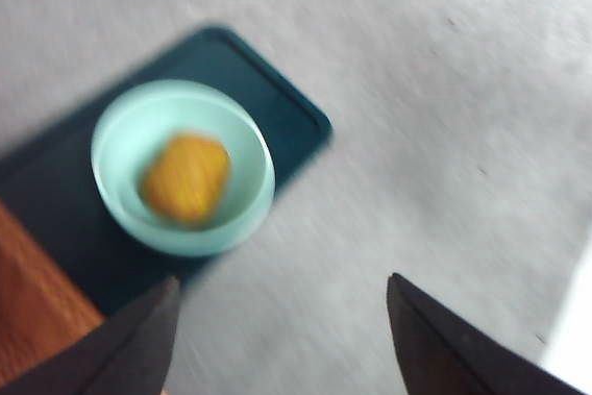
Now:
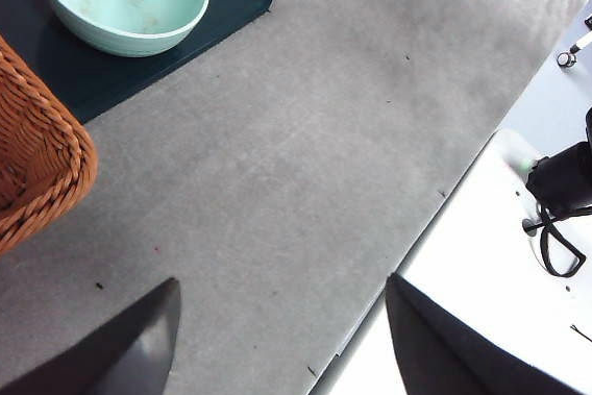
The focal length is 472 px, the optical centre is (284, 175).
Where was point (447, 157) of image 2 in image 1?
[540, 288]
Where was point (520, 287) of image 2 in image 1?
out of view
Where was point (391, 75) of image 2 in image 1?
[466, 196]
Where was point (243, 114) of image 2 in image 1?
[313, 279]
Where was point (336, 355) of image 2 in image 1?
out of view
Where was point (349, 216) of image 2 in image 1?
hidden
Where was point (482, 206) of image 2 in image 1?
[585, 345]
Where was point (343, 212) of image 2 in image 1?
hidden
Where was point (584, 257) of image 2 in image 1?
out of view
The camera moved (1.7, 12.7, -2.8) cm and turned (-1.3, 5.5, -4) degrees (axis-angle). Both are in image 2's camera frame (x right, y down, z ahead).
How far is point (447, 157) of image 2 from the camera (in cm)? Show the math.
Match in image 1: (540, 288)
Lens distortion: small
Without the rotation = (540, 288) rotated by (1.3, -5.5, 4) degrees = (475, 287)
Shift in y = 287 - 157 = 130 px
Pixels from centre = 287 - 175 = 112 px
Depth = (focal length * move down - pixels from centre * move ahead) / shift = (472 * 12.7 - 112 * (-2.8)) / 130 = (5994.4 - (-313.6)) / 130 = 6308 / 130 = 48.5 cm
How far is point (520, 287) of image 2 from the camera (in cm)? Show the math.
Match in image 1: out of view, so can't triangulate
Estimated depth ≈ 45.4 cm
